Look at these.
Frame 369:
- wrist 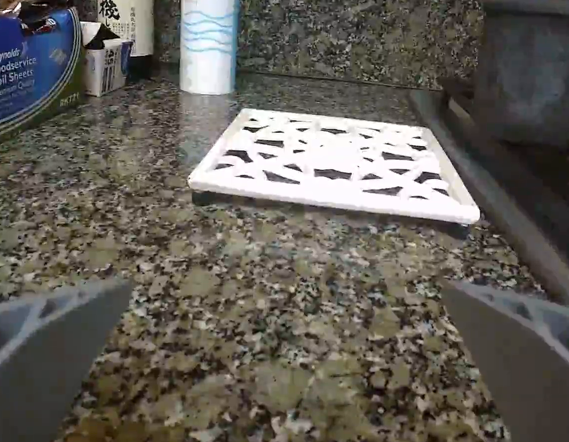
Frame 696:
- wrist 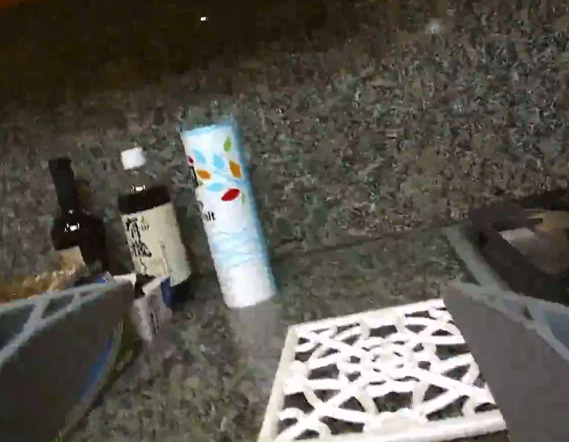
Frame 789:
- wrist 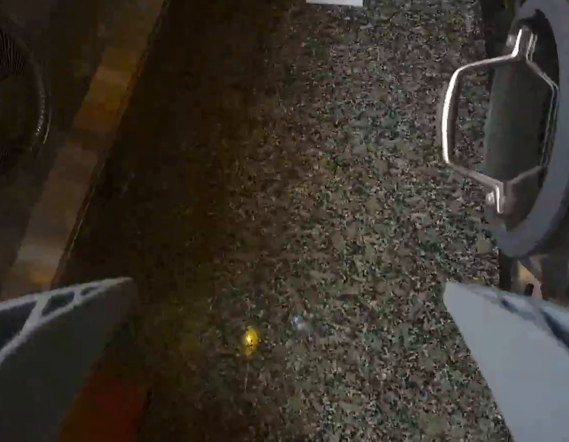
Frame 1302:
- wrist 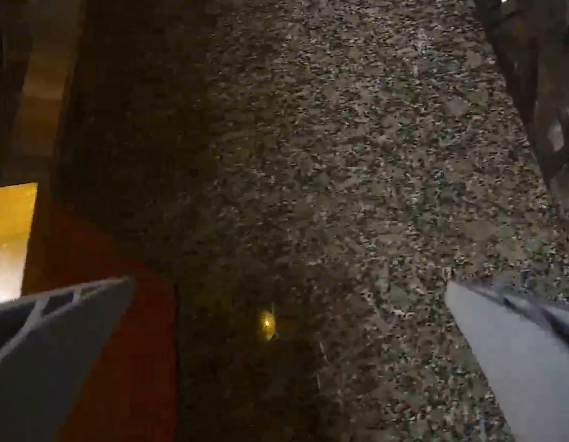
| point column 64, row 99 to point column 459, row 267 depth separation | 11.6 cm |
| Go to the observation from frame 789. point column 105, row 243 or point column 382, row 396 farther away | point column 105, row 243 |
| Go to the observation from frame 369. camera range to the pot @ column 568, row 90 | 30.6 cm |
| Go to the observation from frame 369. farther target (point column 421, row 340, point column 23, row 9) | point column 23, row 9 |
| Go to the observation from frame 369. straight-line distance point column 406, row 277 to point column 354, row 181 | 8.0 cm |
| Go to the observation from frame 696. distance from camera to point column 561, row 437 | 7.5 cm |
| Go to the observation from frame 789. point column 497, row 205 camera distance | 27.1 cm |
